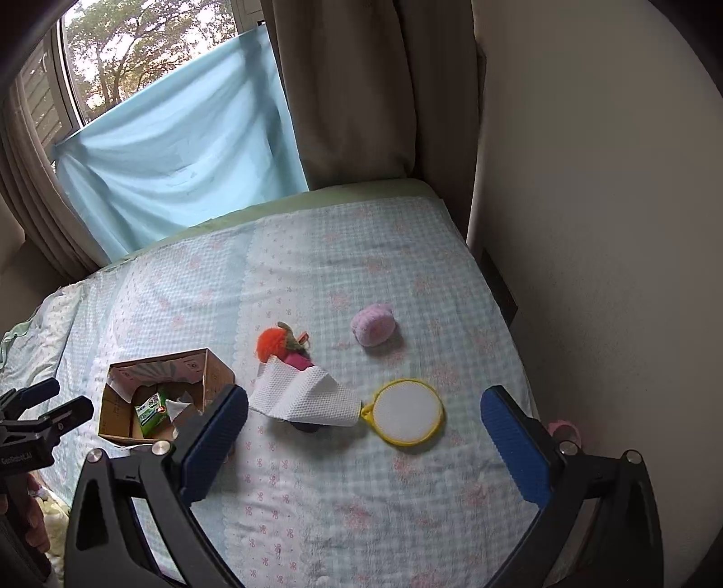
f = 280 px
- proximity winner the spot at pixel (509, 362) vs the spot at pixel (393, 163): the spot at pixel (509, 362)
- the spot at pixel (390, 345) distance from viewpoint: 49.3 cm
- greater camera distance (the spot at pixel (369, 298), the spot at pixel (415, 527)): the spot at pixel (369, 298)
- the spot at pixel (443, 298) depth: 53.2 cm
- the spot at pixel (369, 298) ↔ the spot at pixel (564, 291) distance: 42.2 cm
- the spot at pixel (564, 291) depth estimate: 47.2 cm
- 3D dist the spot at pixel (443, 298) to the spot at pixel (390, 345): 14.4 cm
